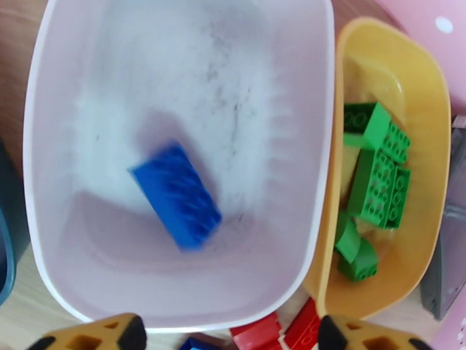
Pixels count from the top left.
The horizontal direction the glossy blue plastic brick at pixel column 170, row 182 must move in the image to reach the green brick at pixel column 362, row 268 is right.
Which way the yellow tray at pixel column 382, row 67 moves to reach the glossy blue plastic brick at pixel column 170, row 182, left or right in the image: left.
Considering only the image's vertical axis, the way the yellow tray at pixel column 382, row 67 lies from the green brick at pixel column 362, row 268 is up.
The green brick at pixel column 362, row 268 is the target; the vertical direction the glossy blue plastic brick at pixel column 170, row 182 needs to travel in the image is down.
